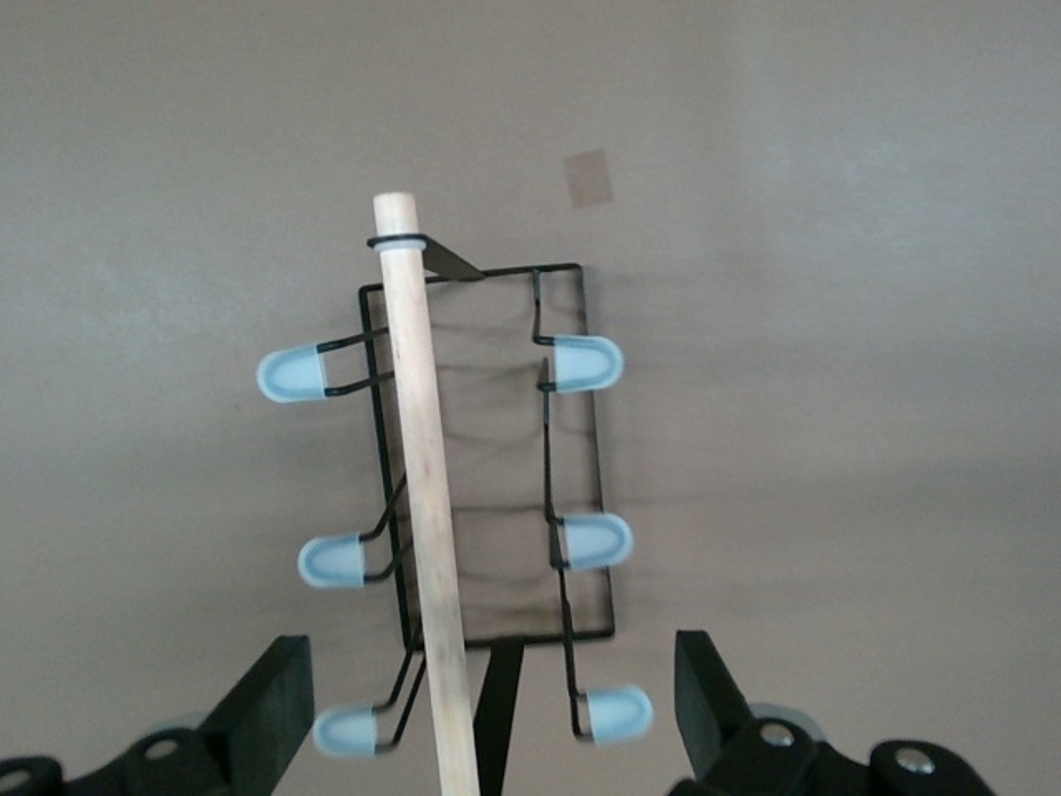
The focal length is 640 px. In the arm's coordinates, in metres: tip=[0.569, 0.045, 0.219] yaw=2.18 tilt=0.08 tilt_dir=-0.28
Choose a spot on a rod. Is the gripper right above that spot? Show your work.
Rod: at (428, 499)
Where the gripper would land: (541, 456)
Error right in the image: about -0.027 m
Error up in the image: about 0.026 m (measured in the arm's xy plane; from this camera angle, the point appears below the landing spot)
Image right, in the arm's axes = (cos(yaw), sin(yaw)) = (cos(2.18), sin(2.18)) = (-0.572, 0.820)
Image up, in the arm's axes = (-sin(yaw), cos(yaw)) = (-0.820, -0.572)
Move = error right * image right + error up * image up = -0.027 * (-0.572, 0.820) + 0.026 * (-0.820, -0.572) = (-0.006, -0.037) m
Target = tip + move = (0.569, 0.045) + (-0.006, -0.037) = (0.563, 0.008) m
Length of the move = sqrt((-0.006)^2 + (-0.037)^2) = 0.037 m
Lined up (within 0.02 m)? 0.037 >= 0.02, so no
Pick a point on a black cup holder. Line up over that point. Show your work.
Black cup holder: at (483, 481)
Where the gripper would land: (541, 456)
Error right in the image: about -0.037 m
Error up in the image: about -0.016 m
Image right, in the arm's axes = (cos(yaw), sin(yaw)) = (cos(2.18), sin(2.18)) = (-0.572, 0.820)
Image up, in the arm's axes = (-sin(yaw), cos(yaw)) = (-0.820, -0.572)
Move = error right * image right + error up * image up = -0.037 * (-0.572, 0.820) + (-0.016) * (-0.820, -0.572) = (0.034, -0.021) m
Target = tip + move = (0.569, 0.045) + (0.034, -0.021) = (0.603, 0.024) m
Length of the move = sqrt(0.034^2 + (-0.021)^2) = 0.040 m
Lined up to begin with (within 0.02 m)? 0.040 >= 0.02, so no
